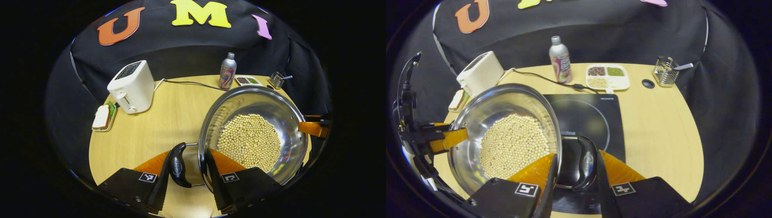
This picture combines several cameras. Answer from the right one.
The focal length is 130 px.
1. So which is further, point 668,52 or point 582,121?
point 668,52
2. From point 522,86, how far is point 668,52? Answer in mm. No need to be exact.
729
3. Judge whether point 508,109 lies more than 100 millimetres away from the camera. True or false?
True.
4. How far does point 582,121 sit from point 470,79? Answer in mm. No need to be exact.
473
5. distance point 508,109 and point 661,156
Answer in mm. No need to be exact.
395
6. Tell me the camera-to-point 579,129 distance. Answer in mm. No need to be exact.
283
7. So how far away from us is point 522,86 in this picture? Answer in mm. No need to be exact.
200
